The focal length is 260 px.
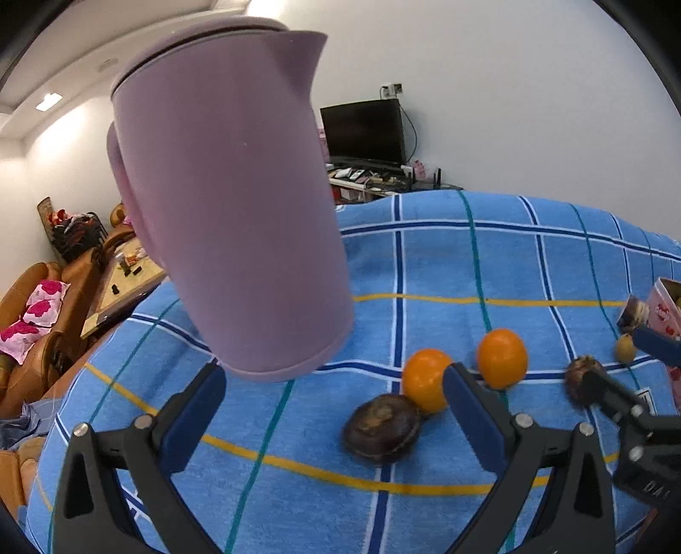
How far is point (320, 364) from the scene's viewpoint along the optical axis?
0.189 m

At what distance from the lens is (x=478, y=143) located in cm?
108.2

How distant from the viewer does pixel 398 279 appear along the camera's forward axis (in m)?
0.244

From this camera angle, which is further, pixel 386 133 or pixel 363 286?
pixel 386 133

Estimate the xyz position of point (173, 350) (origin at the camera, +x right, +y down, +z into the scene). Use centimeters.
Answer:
(-14.5, 5.4, 20.1)

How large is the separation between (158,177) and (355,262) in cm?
20.3

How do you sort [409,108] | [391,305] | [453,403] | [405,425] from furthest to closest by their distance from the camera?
1. [409,108]
2. [391,305]
3. [405,425]
4. [453,403]

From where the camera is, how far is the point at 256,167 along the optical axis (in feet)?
0.357

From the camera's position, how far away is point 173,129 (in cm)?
8.2

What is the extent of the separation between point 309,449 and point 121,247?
2568mm

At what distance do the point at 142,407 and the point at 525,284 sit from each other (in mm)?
358

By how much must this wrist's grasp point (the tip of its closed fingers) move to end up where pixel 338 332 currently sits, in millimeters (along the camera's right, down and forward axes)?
(4, -4, 63)

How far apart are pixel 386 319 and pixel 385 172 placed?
156.7 centimetres

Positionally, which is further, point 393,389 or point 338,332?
point 338,332

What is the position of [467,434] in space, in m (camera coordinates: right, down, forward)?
(0.052, 0.054, 0.079)

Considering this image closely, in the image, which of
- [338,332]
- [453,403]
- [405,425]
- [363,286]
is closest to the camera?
[453,403]

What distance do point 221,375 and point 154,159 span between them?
10.6cm

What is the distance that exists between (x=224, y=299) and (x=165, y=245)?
0.048 metres

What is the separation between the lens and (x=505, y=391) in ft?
0.452

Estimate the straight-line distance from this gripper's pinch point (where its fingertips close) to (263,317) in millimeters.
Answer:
52

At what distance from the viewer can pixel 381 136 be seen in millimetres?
1443

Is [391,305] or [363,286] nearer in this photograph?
[391,305]

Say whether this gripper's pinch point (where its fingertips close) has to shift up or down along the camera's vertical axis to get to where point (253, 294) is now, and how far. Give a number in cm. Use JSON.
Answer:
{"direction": "up", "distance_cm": 3.3}

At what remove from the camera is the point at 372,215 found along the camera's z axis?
26.4 centimetres

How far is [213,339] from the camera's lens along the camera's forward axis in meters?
0.170

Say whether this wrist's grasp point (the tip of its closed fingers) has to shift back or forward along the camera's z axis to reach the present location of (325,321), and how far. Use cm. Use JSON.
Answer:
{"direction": "forward", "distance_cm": 5.0}

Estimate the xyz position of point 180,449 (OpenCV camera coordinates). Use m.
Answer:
(-0.050, 0.052, 0.063)
